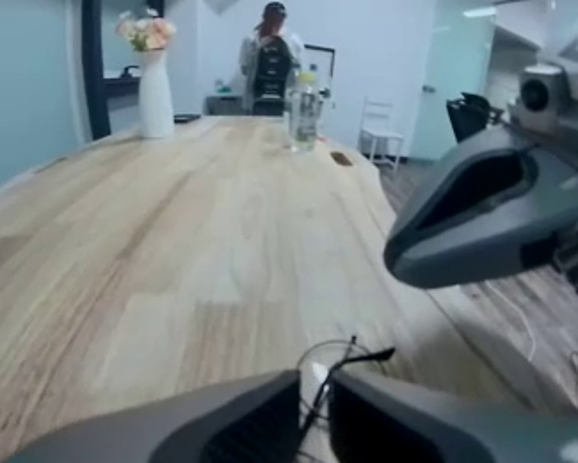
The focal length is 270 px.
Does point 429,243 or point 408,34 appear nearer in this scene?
point 429,243

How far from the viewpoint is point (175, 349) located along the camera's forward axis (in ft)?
0.52

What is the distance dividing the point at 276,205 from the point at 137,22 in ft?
2.14

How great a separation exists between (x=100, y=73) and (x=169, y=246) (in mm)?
1383

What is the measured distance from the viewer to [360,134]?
3303 millimetres

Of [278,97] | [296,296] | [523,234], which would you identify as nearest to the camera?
[523,234]

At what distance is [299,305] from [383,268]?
3.72 inches

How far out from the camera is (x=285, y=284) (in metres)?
0.22

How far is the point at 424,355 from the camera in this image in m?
0.16

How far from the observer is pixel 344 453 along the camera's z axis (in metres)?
0.09

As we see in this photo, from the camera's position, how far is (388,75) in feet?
9.69

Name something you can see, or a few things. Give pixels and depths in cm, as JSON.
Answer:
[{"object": "wooden table", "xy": [100, 294], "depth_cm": 19.5}]

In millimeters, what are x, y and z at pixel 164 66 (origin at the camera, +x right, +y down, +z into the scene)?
(-356, -462, 669)

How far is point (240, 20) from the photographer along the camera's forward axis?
2.61 meters

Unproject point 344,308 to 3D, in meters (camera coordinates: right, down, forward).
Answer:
(0.041, 0.059, 0.195)

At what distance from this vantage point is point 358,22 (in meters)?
2.65

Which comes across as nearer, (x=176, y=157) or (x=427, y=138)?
(x=176, y=157)

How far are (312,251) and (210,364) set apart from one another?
14.5 cm
